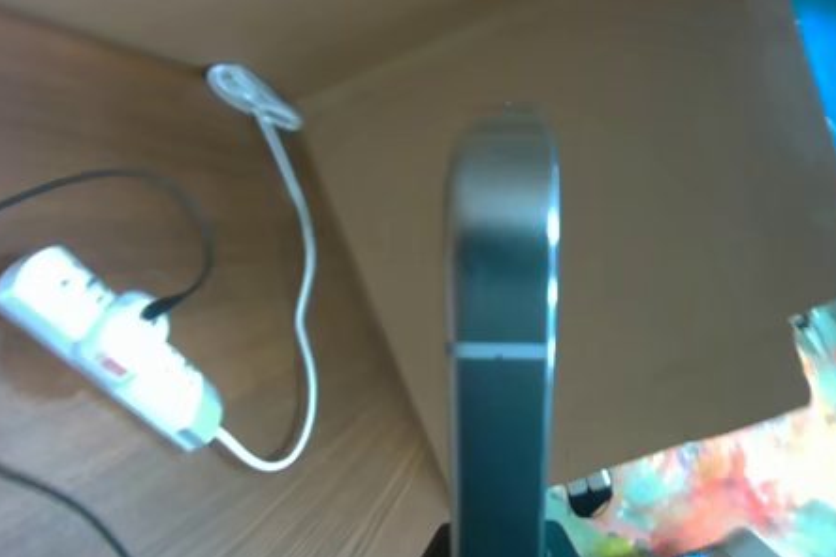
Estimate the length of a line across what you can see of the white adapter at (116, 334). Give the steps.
Actual size ~ 20.4 cm
Edges: (17, 261), (221, 413)
Apparent size = sqrt((221 - 17)**2 + (413 - 261)**2) = 254 px
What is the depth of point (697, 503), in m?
2.491
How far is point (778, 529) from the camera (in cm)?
248.8
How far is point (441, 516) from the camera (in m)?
1.045
